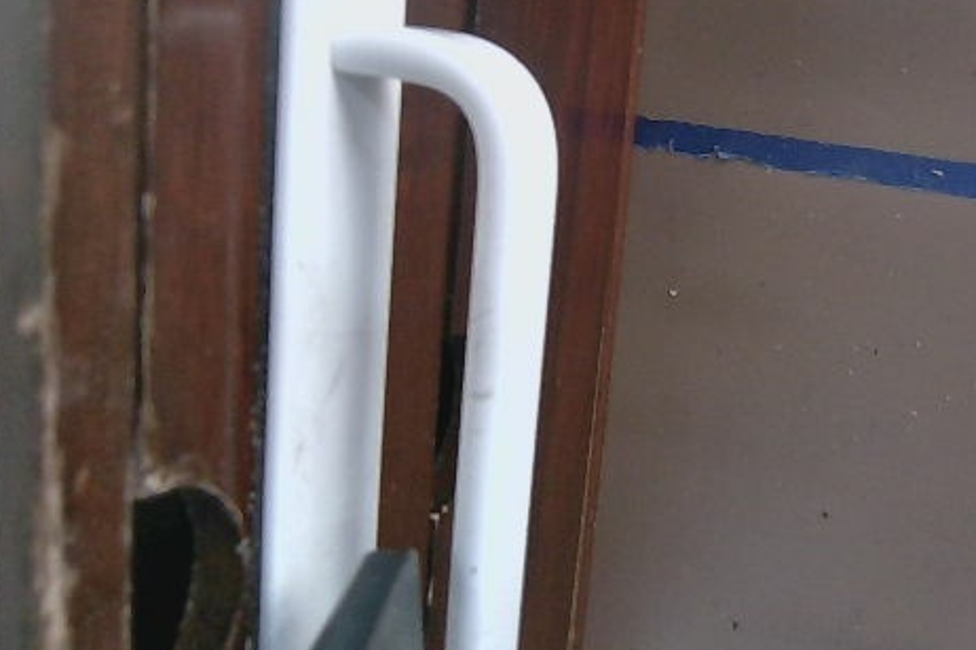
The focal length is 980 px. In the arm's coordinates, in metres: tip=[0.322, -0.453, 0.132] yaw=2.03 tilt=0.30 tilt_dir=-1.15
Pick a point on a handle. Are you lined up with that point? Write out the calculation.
Handle: at (349, 51)
Going straight down, the gripper lands at: (817, 360)
Error right in the image: about -0.042 m
Error up in the image: about 0.083 m
Image right, in the arm's axes = (cos(yaw), sin(yaw)) = (cos(2.03), sin(2.03)) = (-0.443, 0.896)
Image up, in the arm's axes = (-sin(yaw), cos(yaw)) = (-0.896, -0.443)
Move = error right * image right + error up * image up = -0.042 * (-0.443, 0.896) + 0.083 * (-0.896, -0.443) = (-0.056, -0.074) m
Goal = tip + move = (0.322, -0.453) + (-0.056, -0.074) = (0.266, -0.527) m
Distance to move = sqrt((-0.056)^2 + (-0.074)^2) = 0.093 m
Lined up (within 0.02 m)? 0.093 >= 0.02, so no
